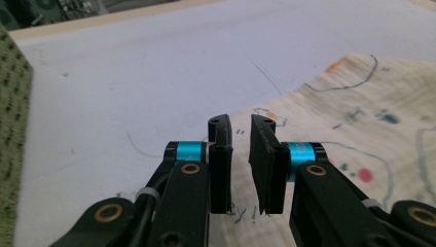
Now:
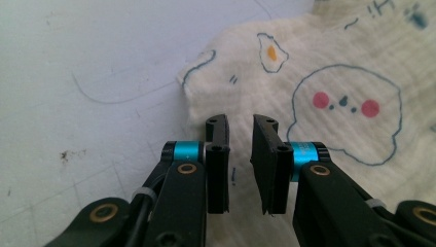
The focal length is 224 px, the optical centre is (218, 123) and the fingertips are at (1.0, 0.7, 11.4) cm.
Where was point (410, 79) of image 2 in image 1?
[394, 156]
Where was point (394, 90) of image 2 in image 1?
[381, 162]
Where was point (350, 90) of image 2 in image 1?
[348, 159]
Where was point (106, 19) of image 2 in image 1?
[154, 88]
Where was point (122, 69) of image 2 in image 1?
[165, 129]
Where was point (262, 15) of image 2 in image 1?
[274, 92]
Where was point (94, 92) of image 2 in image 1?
[142, 146]
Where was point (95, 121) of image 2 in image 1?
[142, 170]
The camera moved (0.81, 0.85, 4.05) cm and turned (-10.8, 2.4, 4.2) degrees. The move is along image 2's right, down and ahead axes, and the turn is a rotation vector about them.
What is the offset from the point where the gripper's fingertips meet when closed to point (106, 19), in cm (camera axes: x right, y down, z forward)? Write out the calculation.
In image 1: (154, 88)
Lens distortion: small
Corrected for the turn = (154, 88) rotated by (10.8, -2.4, -4.2) degrees = (136, 48)
Parallax in x = 136 − 106 = 30 px
Pixels from centre = 136 − 218 = -82 px
Depth = (focal length × move right − pixels from centre × move ahead) ÷ parallax = (224 × 0.81 − (-82) × 4.05) ÷ 30 = (181.44 − (-332.1)) ÷ 30 = 513.54 ÷ 30 = 17.1 cm
Right of the camera ≈ -8.6 cm
Down from the camera ≈ -8.1 cm
Offset = (right, down, depth) − fingertips = (-8.6, -8.1, 17.1) − (1.0, 0.7, 11.4) = (-9.6, -8.8, 5.7) cm
Between the fingers? no
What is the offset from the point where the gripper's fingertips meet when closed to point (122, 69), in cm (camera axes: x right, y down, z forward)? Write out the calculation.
In image 1: (165, 129)
Lens distortion: small
Corrected for the turn = (165, 129) rotated by (10.8, -2.4, -4.2) degrees = (153, 91)
Parallax in x = 153 − 122 = 31 px
Pixels from centre = 153 − 218 = -65 px
Depth = (focal length × move right − pixels from centre × move ahead) ÷ parallax = (224 × 0.81 − (-65) × 4.05) ÷ 31 = (181.44 − (-263.25)) ÷ 31 = 444.69 ÷ 31 = 14.3 cm
Right of the camera = (x − centre x) × depth ÷ focal length = (122 − 218) × 14.3 ÷ 224 = -6.1 cm
Down from the camera = (y − centre y) × depth ÷ focal length = (69 − 123) × 14.3 ÷ 224 = -3.4 cm
Offset = (right, down, depth) − fingertips = (-6.1, -3.4, 14.3) − (1.0, 0.7, 11.4) = (-7.1, -4.1, 2.9) cm
Between the fingers? no
